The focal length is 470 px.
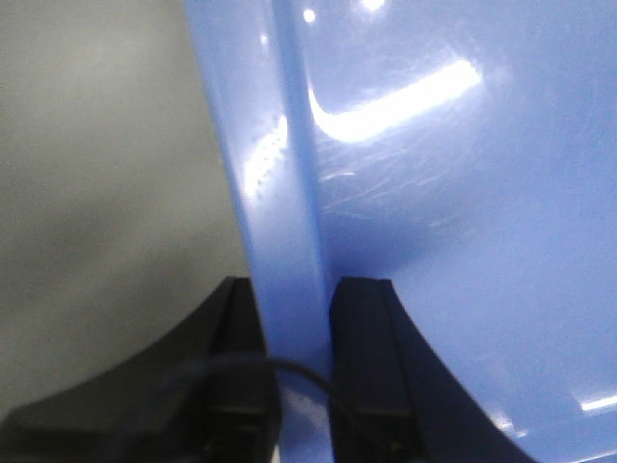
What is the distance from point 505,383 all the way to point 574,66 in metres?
0.103

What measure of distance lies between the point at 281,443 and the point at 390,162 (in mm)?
77

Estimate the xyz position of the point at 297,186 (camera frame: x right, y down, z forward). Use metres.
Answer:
(0.000, -0.004, 0.083)

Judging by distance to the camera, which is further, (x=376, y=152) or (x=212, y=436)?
(x=376, y=152)

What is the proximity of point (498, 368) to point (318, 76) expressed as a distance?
11.3 cm

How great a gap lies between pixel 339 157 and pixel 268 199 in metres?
0.055

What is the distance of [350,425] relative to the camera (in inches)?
2.76

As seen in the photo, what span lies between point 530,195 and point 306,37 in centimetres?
7.8

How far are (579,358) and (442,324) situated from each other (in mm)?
49

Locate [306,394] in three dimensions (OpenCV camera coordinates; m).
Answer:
(0.002, 0.035, 0.090)

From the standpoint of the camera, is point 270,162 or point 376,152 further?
point 376,152

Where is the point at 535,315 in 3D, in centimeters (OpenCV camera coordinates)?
(7.5, 3.3, 15.2)

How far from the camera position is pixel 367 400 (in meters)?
0.069

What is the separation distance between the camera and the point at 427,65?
0.406 feet

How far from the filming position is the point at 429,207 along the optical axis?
139 mm

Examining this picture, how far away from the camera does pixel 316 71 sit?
125 mm

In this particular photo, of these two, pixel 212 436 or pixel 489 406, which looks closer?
pixel 212 436

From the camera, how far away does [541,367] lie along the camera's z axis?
0.524ft

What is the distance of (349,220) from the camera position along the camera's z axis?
0.141 metres

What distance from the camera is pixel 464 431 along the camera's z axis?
2.50 inches

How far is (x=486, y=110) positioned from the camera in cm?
12.9
